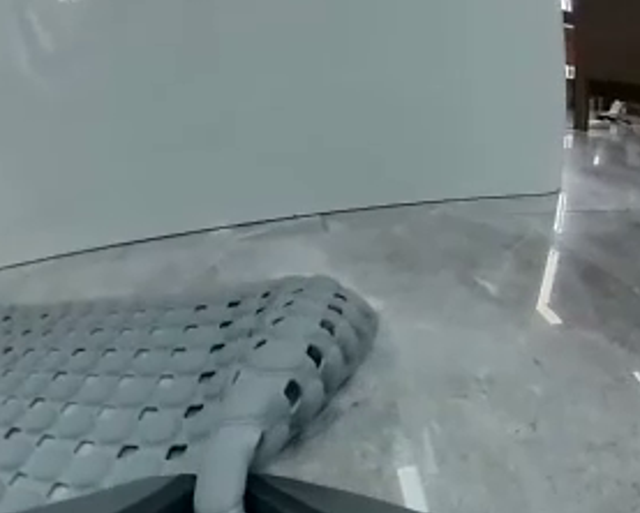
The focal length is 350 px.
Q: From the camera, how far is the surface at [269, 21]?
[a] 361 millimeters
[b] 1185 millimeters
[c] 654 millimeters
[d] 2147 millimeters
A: [a] 361 millimeters
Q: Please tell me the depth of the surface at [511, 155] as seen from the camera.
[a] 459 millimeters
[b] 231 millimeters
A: [a] 459 millimeters
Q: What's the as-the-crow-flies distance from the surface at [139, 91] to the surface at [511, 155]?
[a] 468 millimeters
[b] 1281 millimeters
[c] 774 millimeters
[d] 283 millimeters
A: [a] 468 millimeters
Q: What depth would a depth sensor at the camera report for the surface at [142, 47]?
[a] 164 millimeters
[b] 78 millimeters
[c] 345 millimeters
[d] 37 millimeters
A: [c] 345 millimeters
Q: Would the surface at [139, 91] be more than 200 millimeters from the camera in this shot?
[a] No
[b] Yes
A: [b] Yes
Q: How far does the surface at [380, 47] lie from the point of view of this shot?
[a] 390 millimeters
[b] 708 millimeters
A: [a] 390 millimeters
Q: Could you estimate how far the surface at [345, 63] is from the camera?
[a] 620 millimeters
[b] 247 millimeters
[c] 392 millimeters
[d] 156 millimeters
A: [c] 392 millimeters
